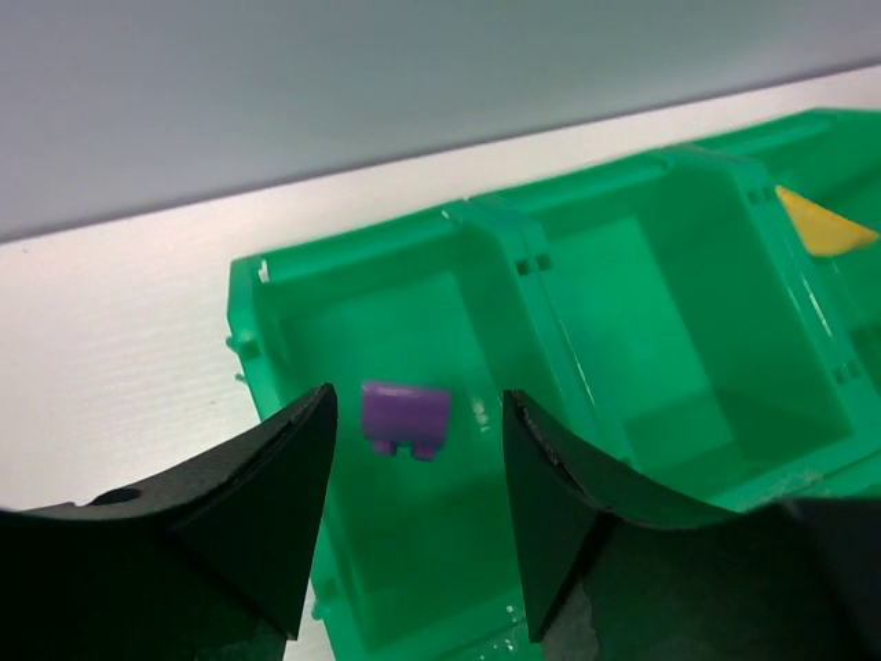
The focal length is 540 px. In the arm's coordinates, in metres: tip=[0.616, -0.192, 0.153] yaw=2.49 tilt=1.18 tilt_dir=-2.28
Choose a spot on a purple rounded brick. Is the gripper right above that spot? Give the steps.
Purple rounded brick: at (399, 413)
Going straight down, the gripper lands at: (394, 433)
Offset right in the image ~ 0.002 m
Offset up in the image ~ 0.009 m
Image right, in the arm's axes = (cos(yaw), sin(yaw)) = (cos(2.49), sin(2.49)) = (-0.795, 0.606)
Image up, in the arm's axes = (-sin(yaw), cos(yaw)) = (-0.606, -0.795)
Move = offset right * image right + offset up * image up = 0.002 * (-0.795, 0.606) + 0.009 * (-0.606, -0.795) = (-0.007, -0.006) m
Target = tip + move = (0.616, -0.192) + (-0.007, -0.006) = (0.609, -0.198) m
Length of the move = sqrt((-0.007)**2 + (-0.006)**2) = 0.009 m
Lined up (within 0.02 m)? 0.009 < 0.02, so yes
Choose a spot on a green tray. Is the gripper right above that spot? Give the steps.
Green tray: at (643, 289)
Going straight down, the gripper lands at: (394, 433)
Offset right in the image ~ 0.145 m
Offset up in the image ~ 0.092 m
Image right, in the arm's axes = (cos(yaw), sin(yaw)) = (cos(2.49), sin(2.49)) = (-0.795, 0.606)
Image up, in the arm's axes = (-sin(yaw), cos(yaw)) = (-0.606, -0.795)
Move = offset right * image right + offset up * image up = 0.145 * (-0.795, 0.606) + 0.092 * (-0.606, -0.795) = (-0.171, 0.015) m
Target = tip + move = (0.616, -0.192) + (-0.171, 0.015) = (0.445, -0.177) m
Length of the move = sqrt((-0.171)**2 + 0.015**2) = 0.172 m
Lined up (within 0.02 m)? 0.172 >= 0.02, so no
